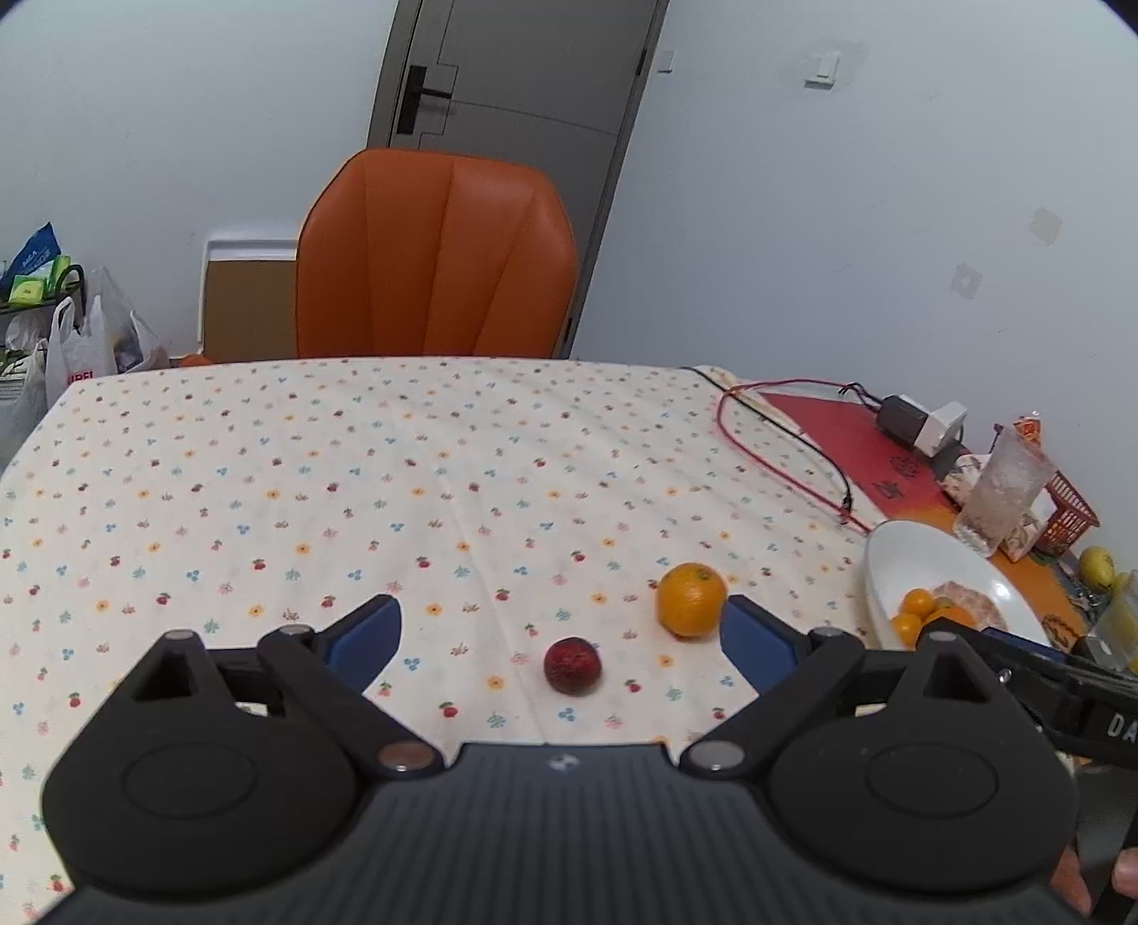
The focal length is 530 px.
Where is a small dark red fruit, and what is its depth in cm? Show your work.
Position in the image: (572, 664)
Endpoints: (543, 666), (602, 666)
Apparent size = 602 - 543 = 59 px
Actual size ≈ 2.7 cm
Distance from the camera = focal length × actual size / apparent size = 530 × 2.7 / 59 = 24.3 cm
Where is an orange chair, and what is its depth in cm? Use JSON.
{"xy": [437, 260], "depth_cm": 88.6}
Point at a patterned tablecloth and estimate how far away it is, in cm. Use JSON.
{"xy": [355, 462], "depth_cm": 32.8}
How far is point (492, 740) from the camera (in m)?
0.203
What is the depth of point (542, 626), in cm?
26.1
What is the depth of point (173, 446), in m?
0.291
